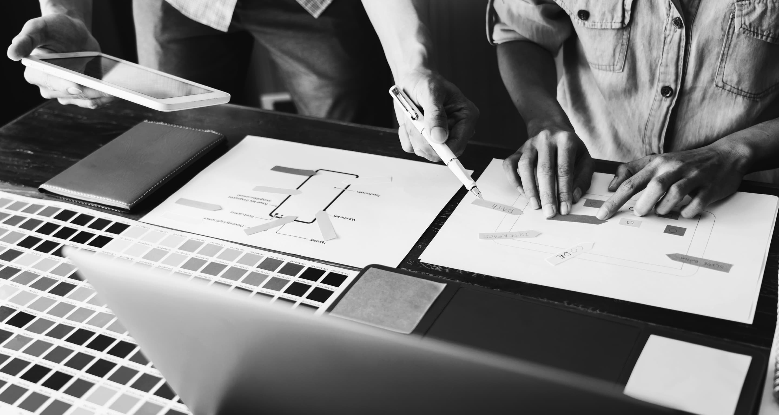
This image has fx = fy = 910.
Determine the distance from the white paper sheet at x=326, y=190 to the leather notebook at x=133, y=164.
a) 201 millimetres b) 51 millimetres c) 398 millimetres d) 102 millimetres
Answer: a)
Compared with the spot at x=688, y=290, is the white tablet at x=128, y=80 farther from the camera?
a) No b) Yes
Answer: b)
quick q: the leather notebook at x=133, y=164 under 2100 millimetres from the cam?
a) No b) Yes
Answer: b)
depth of the laptop at x=322, y=357
a) 265 millimetres b) 983 millimetres c) 510 millimetres d) 1893 millimetres
Answer: c)
Depth of the white paper sheet at x=326, y=190 from the viewer?
a) 526 millimetres b) 860 millimetres
Answer: b)
Which one is closer up, the spot at x=488, y=217 or the spot at x=741, y=98?
a) the spot at x=488, y=217 b) the spot at x=741, y=98
Answer: a)
